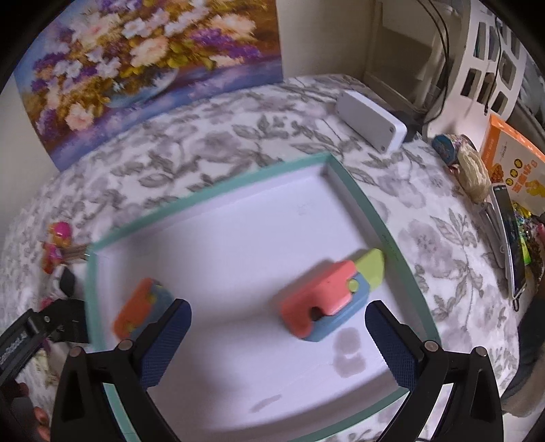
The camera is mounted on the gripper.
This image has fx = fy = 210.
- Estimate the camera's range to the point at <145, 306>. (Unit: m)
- 0.147 m
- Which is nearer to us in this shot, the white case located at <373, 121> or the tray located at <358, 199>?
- The tray
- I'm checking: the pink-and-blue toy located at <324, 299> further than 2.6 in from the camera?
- Yes
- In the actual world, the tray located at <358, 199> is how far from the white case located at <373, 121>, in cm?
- 13.6 cm
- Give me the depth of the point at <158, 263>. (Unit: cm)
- 18.5 cm
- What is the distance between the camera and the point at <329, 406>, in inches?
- 5.0 in
